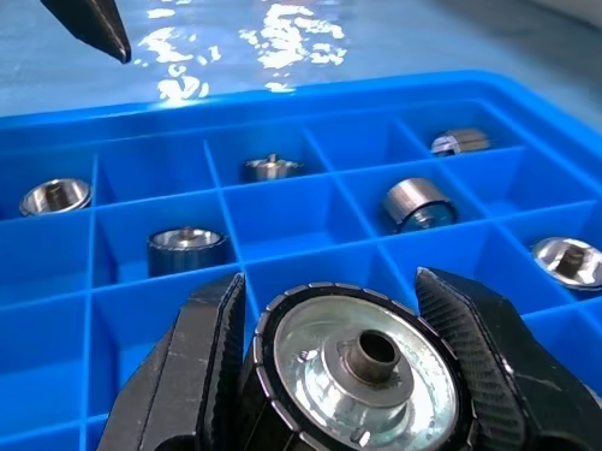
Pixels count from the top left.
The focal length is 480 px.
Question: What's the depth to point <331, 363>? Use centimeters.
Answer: 7.2 centimetres

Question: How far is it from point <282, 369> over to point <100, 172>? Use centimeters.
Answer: 18.4 centimetres

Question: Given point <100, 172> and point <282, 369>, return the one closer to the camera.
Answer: Point <282, 369>

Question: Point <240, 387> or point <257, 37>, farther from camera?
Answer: Point <257, 37>

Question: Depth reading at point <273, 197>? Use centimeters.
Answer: 21.6 centimetres

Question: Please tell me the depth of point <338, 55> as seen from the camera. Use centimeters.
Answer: 45.7 centimetres

